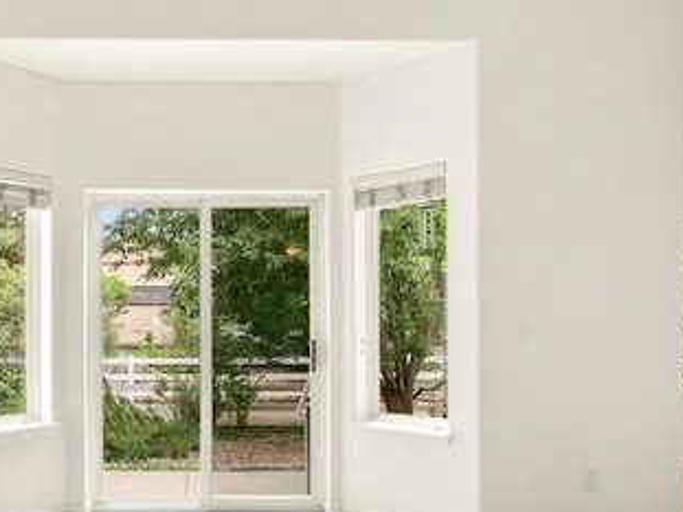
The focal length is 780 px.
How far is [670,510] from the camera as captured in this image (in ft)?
14.8

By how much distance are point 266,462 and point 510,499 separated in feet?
5.06

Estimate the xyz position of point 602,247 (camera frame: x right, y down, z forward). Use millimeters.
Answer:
(1385, -27, 4572)

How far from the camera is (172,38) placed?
4.28 metres

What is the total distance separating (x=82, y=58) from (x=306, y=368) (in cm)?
235

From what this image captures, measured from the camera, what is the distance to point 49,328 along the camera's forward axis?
15.1 feet

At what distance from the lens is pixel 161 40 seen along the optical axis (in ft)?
14.1

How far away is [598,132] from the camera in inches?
182

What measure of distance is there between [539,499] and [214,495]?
1972 millimetres

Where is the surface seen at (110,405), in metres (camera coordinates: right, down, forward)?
(-1.50, 0.97, 4.85)

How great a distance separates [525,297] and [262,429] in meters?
1.82

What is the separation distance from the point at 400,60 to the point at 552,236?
135cm

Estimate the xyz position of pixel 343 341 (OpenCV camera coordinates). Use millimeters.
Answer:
(2, 554, 5013)

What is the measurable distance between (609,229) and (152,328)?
2.75m

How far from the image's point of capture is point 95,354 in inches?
189

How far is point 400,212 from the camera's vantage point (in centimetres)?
497

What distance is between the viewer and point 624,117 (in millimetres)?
4662

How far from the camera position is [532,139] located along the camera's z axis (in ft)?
15.0
